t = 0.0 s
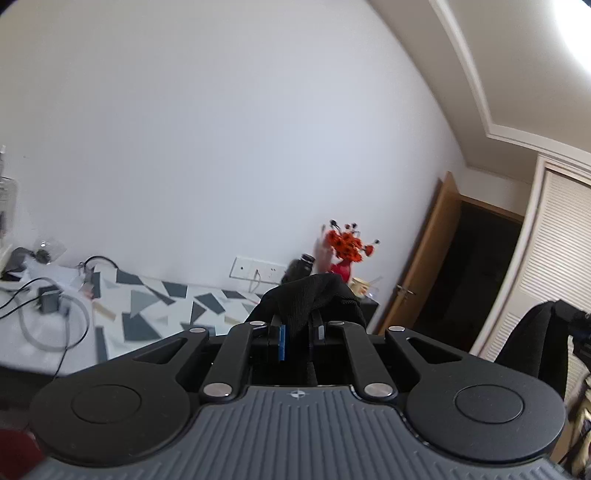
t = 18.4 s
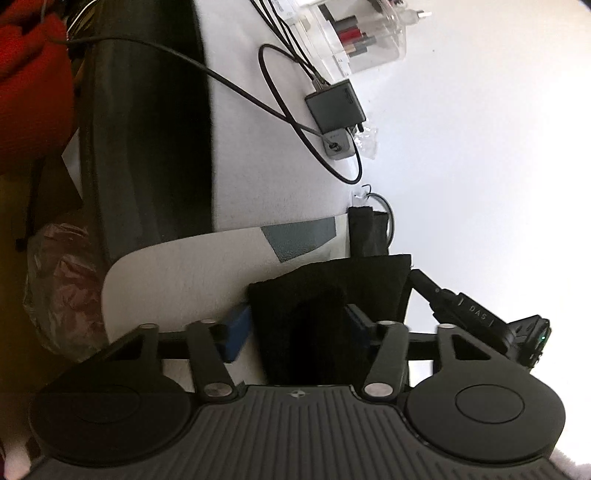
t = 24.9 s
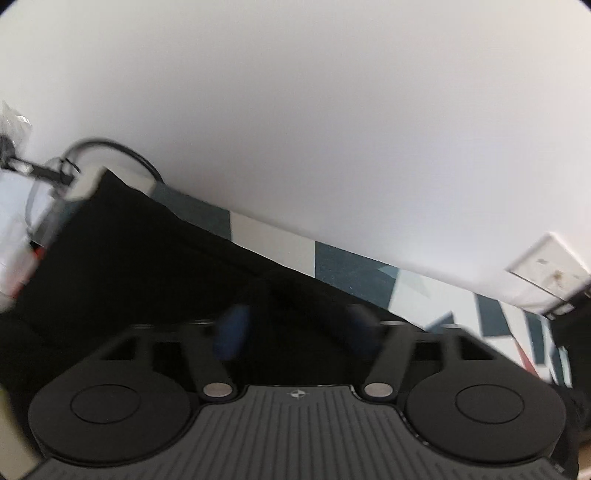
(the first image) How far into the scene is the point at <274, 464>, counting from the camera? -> 3.9 cm
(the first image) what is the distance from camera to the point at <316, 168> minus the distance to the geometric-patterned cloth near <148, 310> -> 52.3 cm
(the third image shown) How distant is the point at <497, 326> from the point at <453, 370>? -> 37.6 cm
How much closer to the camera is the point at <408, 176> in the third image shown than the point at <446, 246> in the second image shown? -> 36.9 cm
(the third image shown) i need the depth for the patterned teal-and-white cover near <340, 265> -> 28.0 cm
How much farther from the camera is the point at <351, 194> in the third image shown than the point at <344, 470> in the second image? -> 22.3 cm
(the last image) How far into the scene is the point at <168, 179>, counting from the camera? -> 25.8 cm
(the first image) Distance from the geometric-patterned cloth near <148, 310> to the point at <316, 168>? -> 94.0 cm
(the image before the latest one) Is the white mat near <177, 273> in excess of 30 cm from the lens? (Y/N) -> N
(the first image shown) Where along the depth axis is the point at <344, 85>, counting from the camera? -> 118.2 cm
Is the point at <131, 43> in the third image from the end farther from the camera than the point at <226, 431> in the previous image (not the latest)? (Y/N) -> Y
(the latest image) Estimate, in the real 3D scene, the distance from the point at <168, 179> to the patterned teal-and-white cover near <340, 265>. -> 19.9 cm
